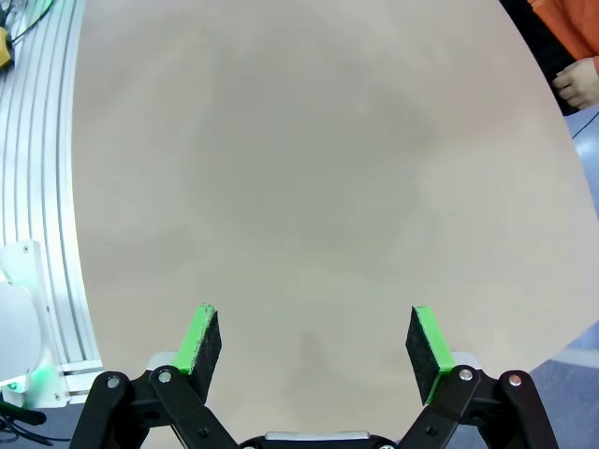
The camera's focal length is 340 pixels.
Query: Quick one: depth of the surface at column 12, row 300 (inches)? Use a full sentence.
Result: The range from the camera to the surface at column 12, row 300 is 13 inches.
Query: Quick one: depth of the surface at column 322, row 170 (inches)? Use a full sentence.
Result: The range from the camera to the surface at column 322, row 170 is 12 inches.
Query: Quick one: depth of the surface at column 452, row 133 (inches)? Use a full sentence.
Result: The range from the camera to the surface at column 452, row 133 is 13 inches.
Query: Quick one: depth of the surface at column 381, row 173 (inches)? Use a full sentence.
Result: The range from the camera to the surface at column 381, row 173 is 12 inches.
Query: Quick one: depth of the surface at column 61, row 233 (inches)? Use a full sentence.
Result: The range from the camera to the surface at column 61, row 233 is 15 inches.
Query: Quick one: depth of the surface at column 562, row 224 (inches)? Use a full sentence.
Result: The range from the camera to the surface at column 562, row 224 is 13 inches.
